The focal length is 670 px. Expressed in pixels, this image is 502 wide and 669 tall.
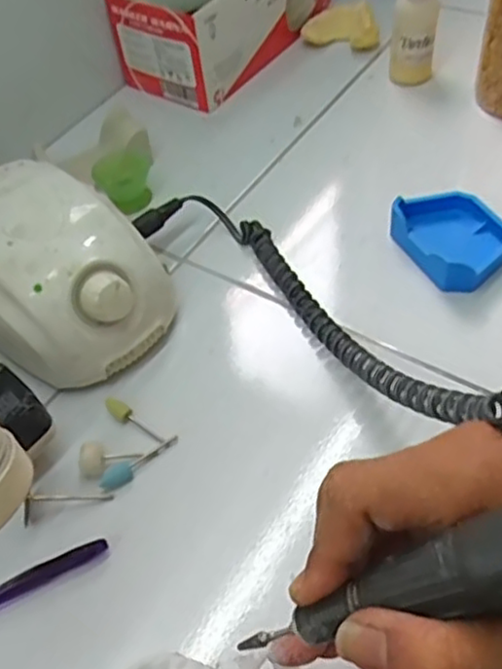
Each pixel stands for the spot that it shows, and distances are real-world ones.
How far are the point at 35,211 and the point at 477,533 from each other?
311 mm

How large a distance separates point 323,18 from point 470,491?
0.542m

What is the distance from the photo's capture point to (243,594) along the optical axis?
1.085 ft

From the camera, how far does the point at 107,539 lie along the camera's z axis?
350 millimetres

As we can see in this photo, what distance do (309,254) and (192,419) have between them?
0.512ft

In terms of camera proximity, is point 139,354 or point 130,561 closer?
point 130,561

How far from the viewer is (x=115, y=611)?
1.100 feet

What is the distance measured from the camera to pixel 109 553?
34.6 centimetres

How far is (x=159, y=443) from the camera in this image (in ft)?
1.268

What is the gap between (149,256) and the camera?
0.420 m

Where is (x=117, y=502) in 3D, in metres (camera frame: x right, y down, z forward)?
(-0.074, 0.092, 0.364)

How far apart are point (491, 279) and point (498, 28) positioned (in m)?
0.202

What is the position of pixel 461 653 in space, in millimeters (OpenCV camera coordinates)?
(61, 92, 193)

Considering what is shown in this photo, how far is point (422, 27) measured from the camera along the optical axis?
0.545 m

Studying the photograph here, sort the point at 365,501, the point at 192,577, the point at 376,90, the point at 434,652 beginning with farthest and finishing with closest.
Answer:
the point at 376,90, the point at 192,577, the point at 365,501, the point at 434,652

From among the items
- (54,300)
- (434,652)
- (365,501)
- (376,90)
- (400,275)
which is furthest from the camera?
(376,90)

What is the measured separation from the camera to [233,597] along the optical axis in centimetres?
33.1

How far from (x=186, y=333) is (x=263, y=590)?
0.174m

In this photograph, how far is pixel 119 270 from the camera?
397mm

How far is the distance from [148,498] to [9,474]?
130mm

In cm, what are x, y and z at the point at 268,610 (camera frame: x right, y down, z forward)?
(0.8, 13.5, 32.6)

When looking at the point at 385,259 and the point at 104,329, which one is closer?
the point at 104,329

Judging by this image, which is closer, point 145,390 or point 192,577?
point 192,577
